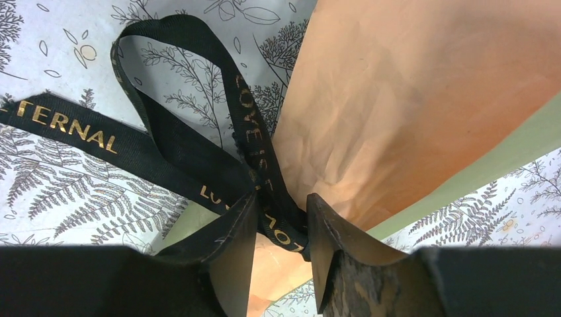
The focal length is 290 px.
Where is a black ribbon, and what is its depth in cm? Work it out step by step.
Position in the image: (168, 155)
Opposite edges: (155, 183), (220, 41)
Span in pixels = sqrt((220 - 155)^2 + (183 - 41)^2) = 156 px
Actual span: about 9.3 cm
Distance from the camera = focal length * actual span / span in pixels = 290 * 9.3 / 156 = 17.3 cm
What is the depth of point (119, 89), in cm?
15.6
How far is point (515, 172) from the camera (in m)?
0.26
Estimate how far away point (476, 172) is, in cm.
13.5
